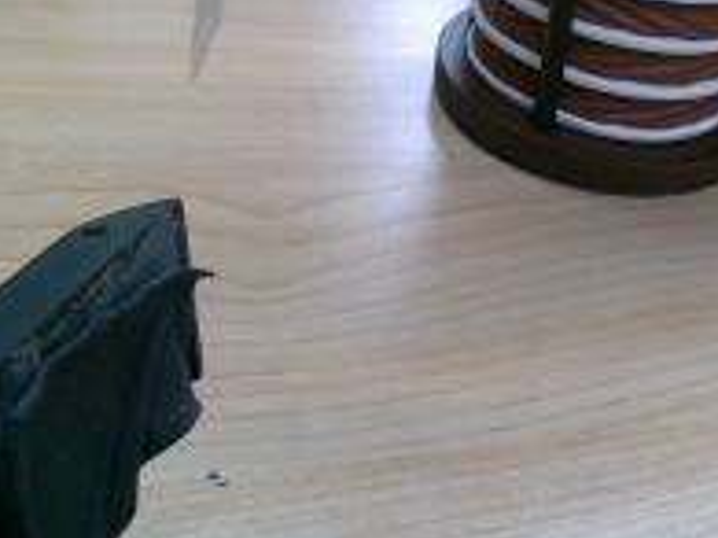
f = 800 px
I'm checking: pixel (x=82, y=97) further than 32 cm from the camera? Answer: no
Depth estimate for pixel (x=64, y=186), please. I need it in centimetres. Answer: 21.2 cm
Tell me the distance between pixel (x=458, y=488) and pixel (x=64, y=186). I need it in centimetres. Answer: 12.7 cm
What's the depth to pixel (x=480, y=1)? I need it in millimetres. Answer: 231 mm
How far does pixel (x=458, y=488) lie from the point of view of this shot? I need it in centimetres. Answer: 15.1 cm
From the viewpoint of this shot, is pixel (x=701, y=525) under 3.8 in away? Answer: no
